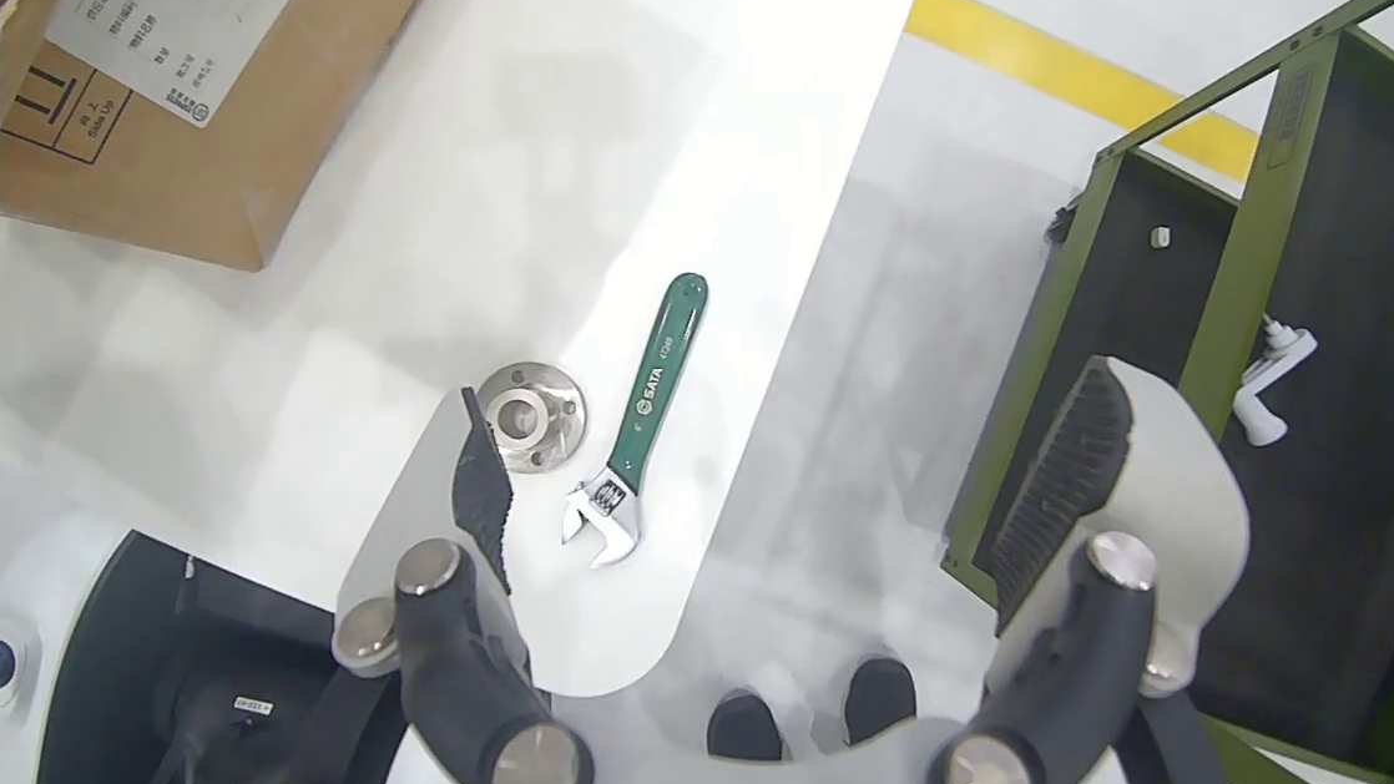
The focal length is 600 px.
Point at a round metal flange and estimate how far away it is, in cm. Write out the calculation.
Location: (534, 411)
Edge pixels: (517, 363), (557, 465)
Size in pixels = √((557 − 517)² + (465 − 363)²) = 110 px
Physical size ≈ 5.6 cm
Distance from the camera = focal length × physical size ÷ size in pixels = 600 × 5.6 ÷ 110 = 30.5 cm
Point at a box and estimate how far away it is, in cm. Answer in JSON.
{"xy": [130, 132], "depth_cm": 20.3}
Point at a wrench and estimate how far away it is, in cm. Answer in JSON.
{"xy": [606, 502], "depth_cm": 30.4}
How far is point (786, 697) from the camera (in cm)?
91.9
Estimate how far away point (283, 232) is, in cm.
29.9
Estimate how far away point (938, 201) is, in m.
0.957
